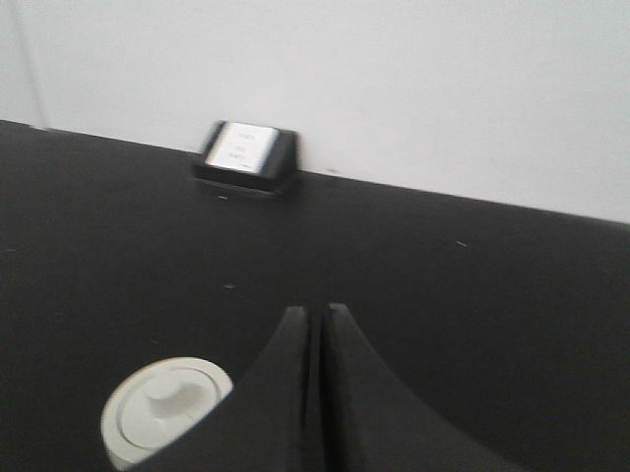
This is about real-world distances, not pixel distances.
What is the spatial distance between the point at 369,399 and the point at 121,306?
0.482 metres

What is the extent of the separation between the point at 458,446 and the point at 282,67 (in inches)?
27.59

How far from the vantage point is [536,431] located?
1.254 feet

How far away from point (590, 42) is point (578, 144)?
0.404 feet

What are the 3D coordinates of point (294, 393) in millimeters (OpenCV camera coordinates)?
(-3, 28, 78)

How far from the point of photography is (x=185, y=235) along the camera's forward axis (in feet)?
2.045

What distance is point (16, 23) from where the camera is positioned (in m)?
0.849

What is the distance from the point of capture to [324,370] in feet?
0.324

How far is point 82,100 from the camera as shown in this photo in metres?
0.891

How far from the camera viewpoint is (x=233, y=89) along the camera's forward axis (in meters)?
0.767

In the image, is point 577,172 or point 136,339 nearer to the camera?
point 136,339

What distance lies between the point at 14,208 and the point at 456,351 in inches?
23.89

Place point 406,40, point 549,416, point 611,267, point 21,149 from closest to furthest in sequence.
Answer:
point 549,416, point 611,267, point 406,40, point 21,149

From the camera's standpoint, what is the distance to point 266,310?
1.641 feet

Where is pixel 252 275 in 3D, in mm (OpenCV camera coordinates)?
(-71, 64, 549)

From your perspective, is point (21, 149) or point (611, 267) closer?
point (611, 267)

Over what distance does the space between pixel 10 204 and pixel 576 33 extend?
0.761 metres

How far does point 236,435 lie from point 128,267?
21.20 inches

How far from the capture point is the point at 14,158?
2.701 ft

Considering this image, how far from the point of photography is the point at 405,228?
0.633 m

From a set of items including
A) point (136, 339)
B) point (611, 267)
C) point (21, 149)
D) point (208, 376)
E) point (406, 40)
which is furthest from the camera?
point (21, 149)

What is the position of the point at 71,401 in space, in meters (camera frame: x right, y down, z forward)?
(-0.202, 0.152, 0.406)

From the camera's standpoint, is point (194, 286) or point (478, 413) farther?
point (194, 286)
